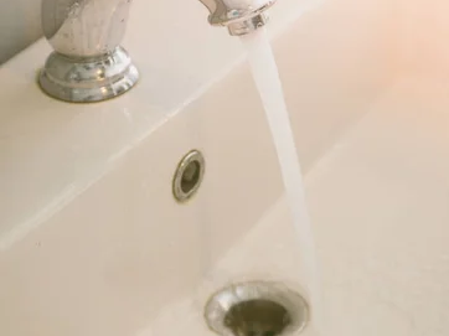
What's your best estimate of how long the faucet base is, in cm? 5.7 cm, roughly.
what is distance between the drain cover at (257, 311) and the faucet base at (88, 77)
In cm, please. They're about 16.8 cm apart.
What's the camera's distance to the faucet base, in cm? Estimated at 113.2 cm.
